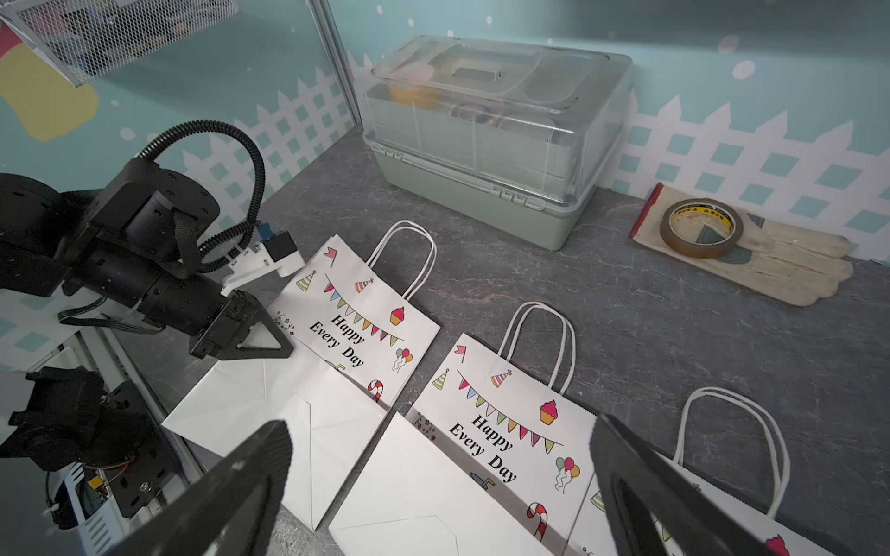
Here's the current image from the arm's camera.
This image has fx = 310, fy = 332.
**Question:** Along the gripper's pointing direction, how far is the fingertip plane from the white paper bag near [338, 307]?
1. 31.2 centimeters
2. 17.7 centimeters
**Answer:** 1

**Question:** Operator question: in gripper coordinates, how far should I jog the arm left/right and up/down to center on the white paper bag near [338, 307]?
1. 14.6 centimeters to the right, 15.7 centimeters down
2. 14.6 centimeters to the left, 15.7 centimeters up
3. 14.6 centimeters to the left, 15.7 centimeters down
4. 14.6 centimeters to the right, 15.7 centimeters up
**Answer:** 3

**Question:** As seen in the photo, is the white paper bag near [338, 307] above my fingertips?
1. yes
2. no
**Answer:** 1

